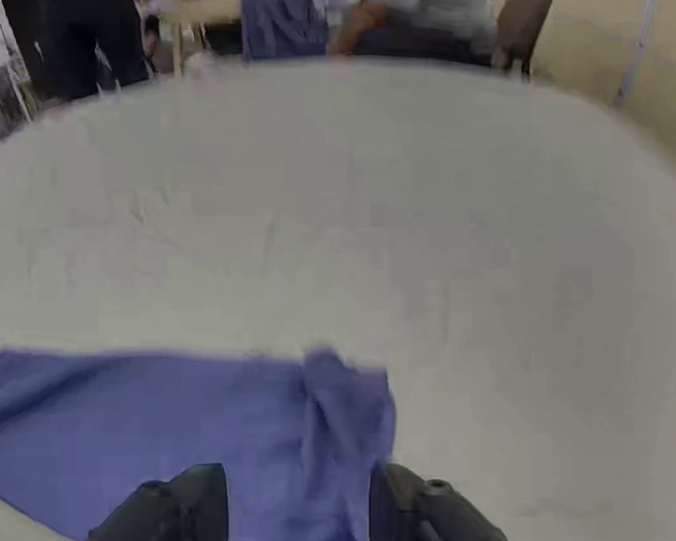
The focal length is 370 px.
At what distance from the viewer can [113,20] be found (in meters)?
1.015

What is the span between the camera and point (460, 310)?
34.5 centimetres

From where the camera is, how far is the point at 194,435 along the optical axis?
0.828ft

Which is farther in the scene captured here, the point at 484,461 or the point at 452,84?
the point at 452,84

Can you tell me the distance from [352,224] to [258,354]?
0.644 ft

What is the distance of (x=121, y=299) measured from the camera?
0.358m

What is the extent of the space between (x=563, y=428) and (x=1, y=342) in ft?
2.009

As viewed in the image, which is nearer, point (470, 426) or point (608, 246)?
point (470, 426)

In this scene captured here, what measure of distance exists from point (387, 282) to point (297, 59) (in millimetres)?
1090

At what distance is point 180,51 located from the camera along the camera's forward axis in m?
1.219

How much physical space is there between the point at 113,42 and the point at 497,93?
1.351 meters

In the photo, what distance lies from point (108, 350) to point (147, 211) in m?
0.230

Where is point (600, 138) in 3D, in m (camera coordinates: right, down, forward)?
(0.611, -0.319, 0.684)

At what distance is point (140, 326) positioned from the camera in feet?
1.094

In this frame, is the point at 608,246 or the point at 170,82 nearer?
the point at 608,246

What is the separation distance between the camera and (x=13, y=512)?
18.5cm

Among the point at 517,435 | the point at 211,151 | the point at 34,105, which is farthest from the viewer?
the point at 34,105

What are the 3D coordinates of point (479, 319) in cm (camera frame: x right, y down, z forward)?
(13.8, 4.5, 33.6)

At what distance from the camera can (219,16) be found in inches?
38.10

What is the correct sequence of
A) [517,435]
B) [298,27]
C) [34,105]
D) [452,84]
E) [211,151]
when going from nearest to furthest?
[517,435], [211,151], [452,84], [298,27], [34,105]

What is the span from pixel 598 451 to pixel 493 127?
594 millimetres

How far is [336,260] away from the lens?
39.2 cm

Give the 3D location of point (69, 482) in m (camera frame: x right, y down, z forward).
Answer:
(-0.224, 0.174, 0.214)
